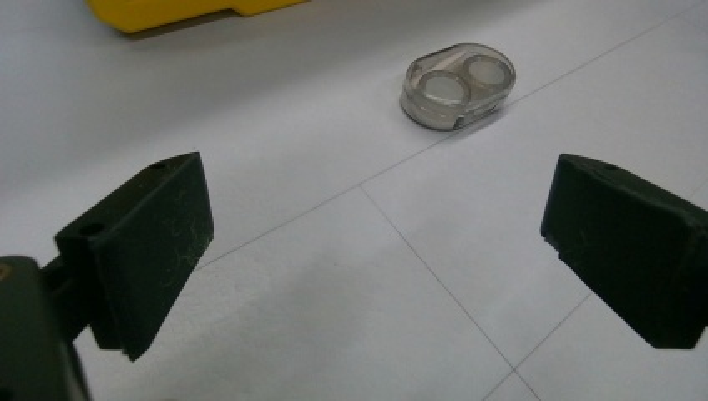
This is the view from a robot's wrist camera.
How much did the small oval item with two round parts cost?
I can't tell its price from the photo.
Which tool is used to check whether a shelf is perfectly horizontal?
A spirit level
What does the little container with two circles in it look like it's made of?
It seems to be made of see-through, greyish plastic.
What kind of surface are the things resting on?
They are on a flat, whitish surface with thin dark lines across it.
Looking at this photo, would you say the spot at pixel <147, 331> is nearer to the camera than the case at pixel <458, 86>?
yes
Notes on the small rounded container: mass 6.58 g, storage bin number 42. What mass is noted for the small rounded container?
6.58 g
